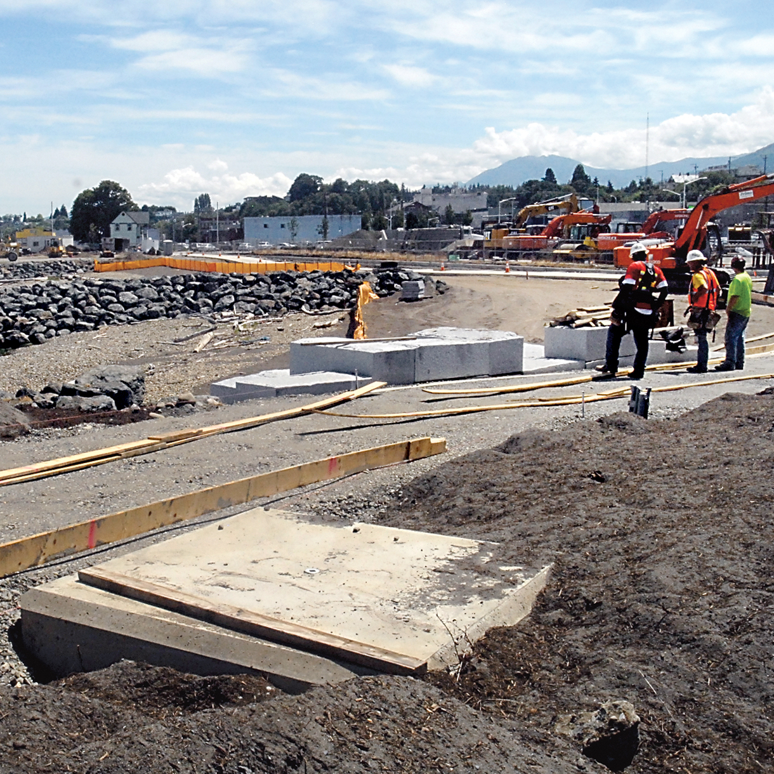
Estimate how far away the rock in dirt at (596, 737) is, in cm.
405.5
